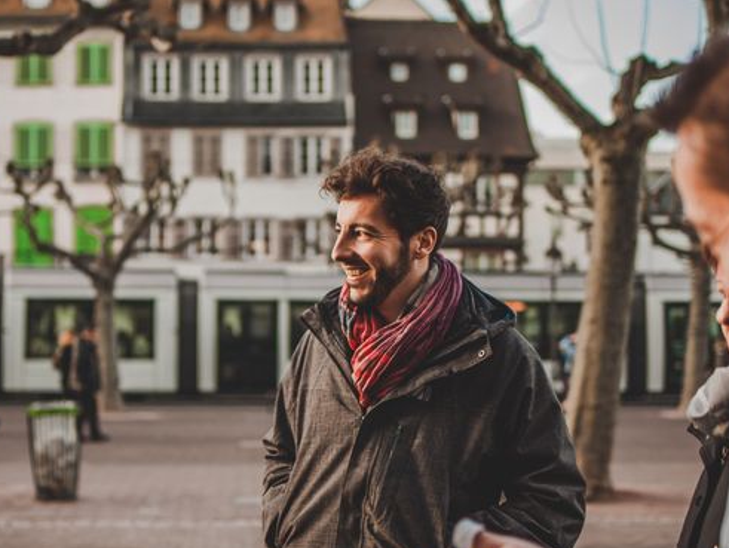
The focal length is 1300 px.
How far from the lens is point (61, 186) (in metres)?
29.5

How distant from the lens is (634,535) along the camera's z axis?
35.7 ft

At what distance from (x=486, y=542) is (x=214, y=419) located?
25.7 m

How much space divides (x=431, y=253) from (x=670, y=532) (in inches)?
331

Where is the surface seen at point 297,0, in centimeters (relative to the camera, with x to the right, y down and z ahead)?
(-248, -1015, 4851)

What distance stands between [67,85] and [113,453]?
97.3ft

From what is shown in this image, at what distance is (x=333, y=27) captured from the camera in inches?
1899

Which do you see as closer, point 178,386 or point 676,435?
point 676,435

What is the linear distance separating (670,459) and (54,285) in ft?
62.7

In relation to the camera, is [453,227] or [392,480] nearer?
[392,480]

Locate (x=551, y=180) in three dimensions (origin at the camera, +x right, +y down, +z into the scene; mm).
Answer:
(4058, -2028, 28222)

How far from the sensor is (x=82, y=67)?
4589 centimetres

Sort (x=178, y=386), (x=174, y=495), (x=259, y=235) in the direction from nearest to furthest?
(x=174, y=495)
(x=178, y=386)
(x=259, y=235)

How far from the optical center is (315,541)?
3.02 m

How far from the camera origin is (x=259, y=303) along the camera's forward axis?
109ft

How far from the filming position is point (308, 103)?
4641cm

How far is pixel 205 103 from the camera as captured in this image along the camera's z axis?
46059 mm

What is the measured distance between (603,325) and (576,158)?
49.7 meters

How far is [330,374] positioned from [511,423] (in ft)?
1.52

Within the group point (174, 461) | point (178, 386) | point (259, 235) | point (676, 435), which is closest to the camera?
point (174, 461)

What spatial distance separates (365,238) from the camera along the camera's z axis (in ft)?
10.6

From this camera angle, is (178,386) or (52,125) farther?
(52,125)

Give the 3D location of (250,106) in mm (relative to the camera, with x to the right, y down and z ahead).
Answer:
(-4040, -5926, 46028)
